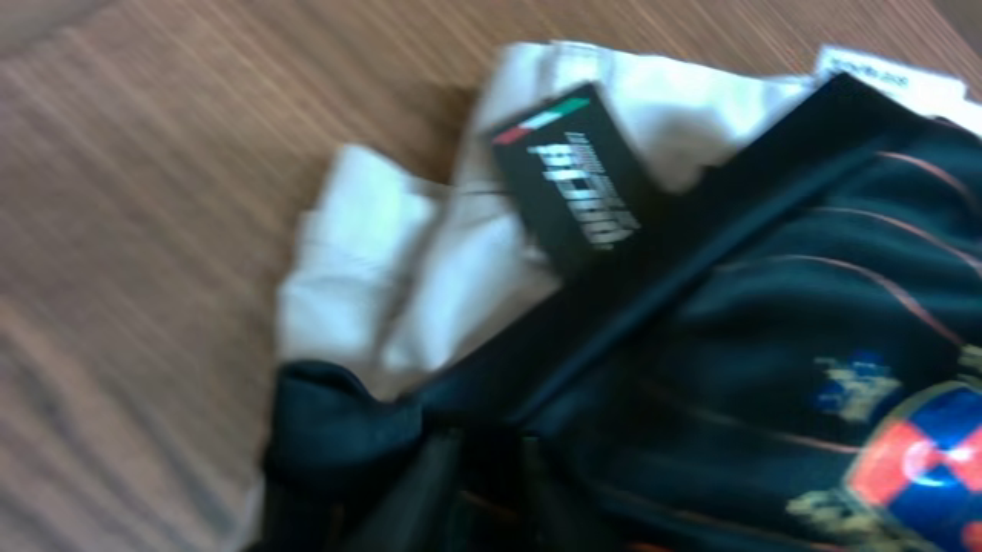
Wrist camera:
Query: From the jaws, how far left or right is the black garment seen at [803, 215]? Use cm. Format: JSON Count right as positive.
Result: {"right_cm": 7.6}
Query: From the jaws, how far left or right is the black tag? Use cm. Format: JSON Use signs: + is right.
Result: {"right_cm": 2.4}
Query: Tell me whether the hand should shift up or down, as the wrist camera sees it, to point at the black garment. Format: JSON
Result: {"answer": "up"}
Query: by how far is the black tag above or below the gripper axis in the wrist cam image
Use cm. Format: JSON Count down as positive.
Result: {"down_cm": -3.7}
